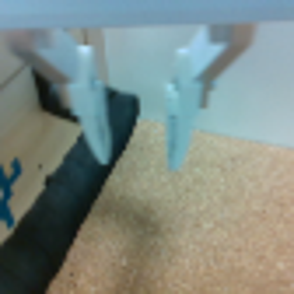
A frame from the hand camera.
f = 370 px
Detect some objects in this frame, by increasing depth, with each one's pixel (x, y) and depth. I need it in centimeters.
- black fabric tube: [33, 253]; 18.4 cm
- light wooden board: [40, 141]; 30.2 cm

